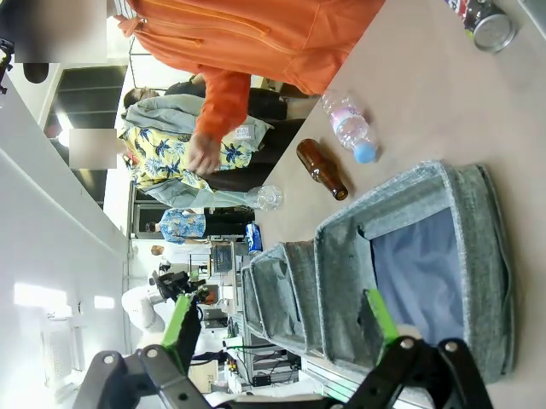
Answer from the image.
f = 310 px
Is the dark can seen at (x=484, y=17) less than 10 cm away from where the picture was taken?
no

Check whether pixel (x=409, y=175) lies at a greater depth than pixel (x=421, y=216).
no

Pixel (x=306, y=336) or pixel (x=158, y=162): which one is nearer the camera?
pixel (x=306, y=336)

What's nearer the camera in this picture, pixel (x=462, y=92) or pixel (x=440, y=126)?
pixel (x=462, y=92)

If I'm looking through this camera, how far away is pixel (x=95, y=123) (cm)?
390.0

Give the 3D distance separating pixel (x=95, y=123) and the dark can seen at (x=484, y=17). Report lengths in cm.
479.8

